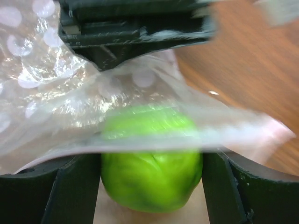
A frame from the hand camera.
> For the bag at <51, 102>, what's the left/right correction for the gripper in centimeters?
11 cm left, approximately.
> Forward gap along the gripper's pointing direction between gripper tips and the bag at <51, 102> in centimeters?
The bag at <51, 102> is 5 cm ahead.
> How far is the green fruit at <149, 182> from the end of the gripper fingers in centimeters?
About 5 cm.
